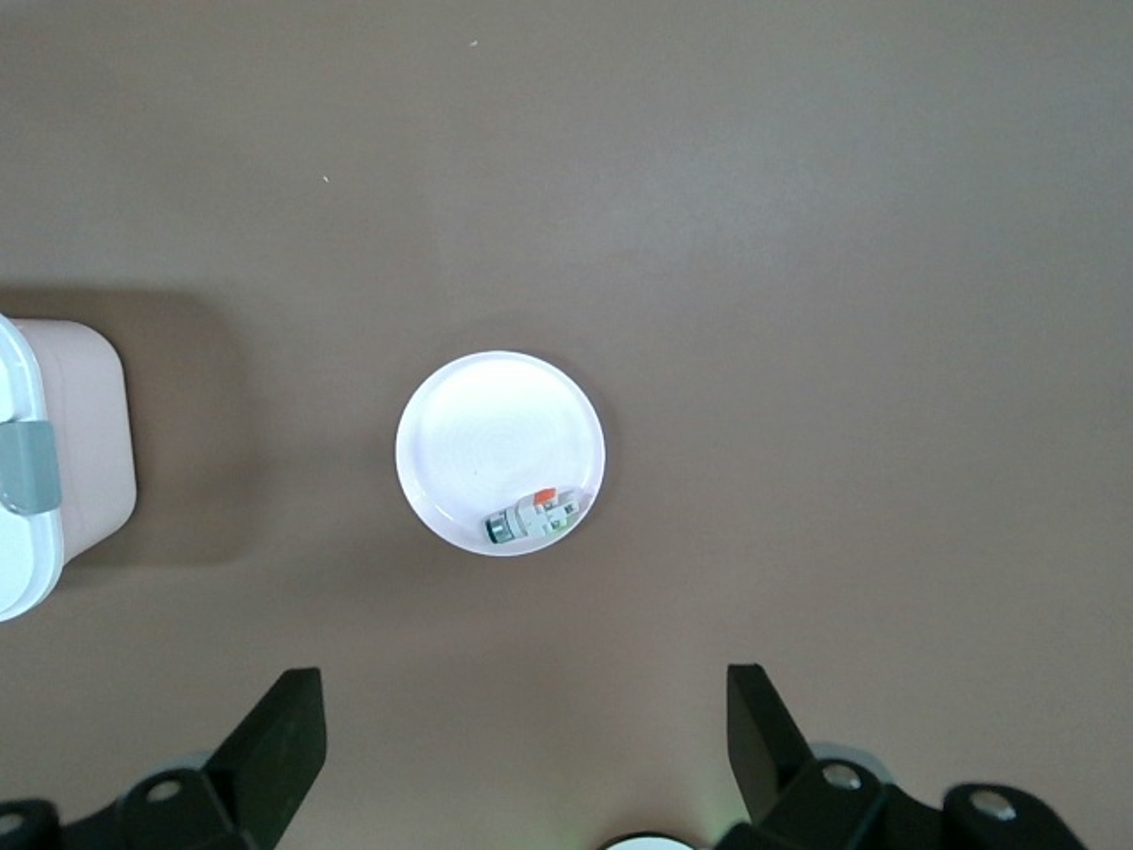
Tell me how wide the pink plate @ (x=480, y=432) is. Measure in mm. Probably around 186 mm.
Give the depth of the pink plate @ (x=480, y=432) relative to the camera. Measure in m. Looks like 0.614 m.
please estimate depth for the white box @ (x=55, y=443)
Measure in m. I'd say 0.503 m.
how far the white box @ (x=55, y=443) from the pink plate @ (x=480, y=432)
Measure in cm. Close to 32.1 cm.
